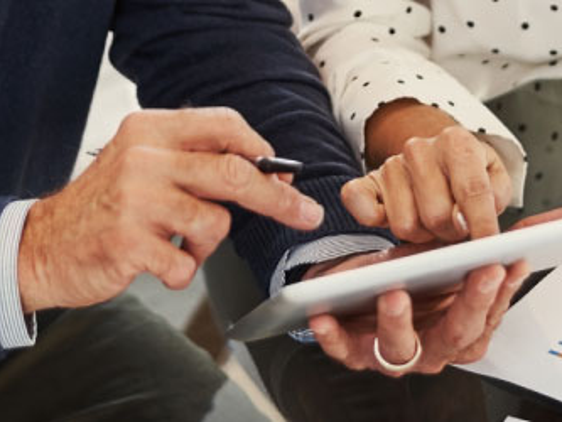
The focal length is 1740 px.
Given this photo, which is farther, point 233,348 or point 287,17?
point 287,17

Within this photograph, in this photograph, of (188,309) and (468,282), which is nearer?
(468,282)

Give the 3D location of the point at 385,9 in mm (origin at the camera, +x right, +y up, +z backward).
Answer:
(84, 161, -1387)

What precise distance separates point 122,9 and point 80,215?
0.52 m

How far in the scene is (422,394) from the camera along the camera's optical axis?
107 cm

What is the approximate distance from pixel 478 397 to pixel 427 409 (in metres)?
0.03

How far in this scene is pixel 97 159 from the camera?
99cm

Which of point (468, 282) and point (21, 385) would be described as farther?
point (21, 385)

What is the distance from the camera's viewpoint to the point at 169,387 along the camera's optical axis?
1248mm

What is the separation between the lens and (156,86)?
4.76ft

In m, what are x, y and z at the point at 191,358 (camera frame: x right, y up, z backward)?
(-0.07, -0.11, -1.28)

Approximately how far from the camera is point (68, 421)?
47.1 inches

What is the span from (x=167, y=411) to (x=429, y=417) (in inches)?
9.4

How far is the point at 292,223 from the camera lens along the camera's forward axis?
994 mm

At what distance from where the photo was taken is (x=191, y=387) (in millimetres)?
1244

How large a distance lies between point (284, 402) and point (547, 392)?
0.57 ft

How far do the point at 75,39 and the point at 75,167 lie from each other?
0.23 m

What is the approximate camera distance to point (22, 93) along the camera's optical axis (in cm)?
137

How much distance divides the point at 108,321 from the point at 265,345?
208 mm

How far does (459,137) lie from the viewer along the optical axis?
3.67 ft

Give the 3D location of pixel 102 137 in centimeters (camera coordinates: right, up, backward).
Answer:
(-20, 8, -198)
